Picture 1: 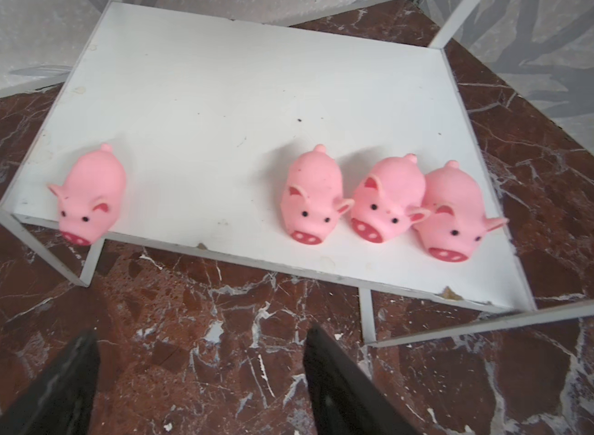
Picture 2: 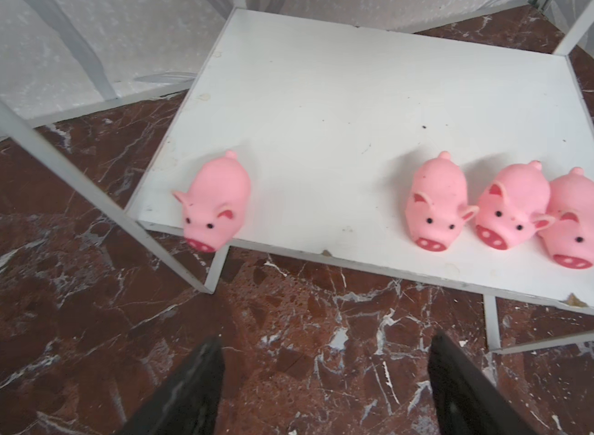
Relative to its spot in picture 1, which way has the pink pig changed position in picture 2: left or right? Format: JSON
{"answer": "right"}
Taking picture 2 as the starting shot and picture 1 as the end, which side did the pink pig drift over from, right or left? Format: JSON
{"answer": "right"}
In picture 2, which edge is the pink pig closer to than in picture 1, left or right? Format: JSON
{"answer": "right"}
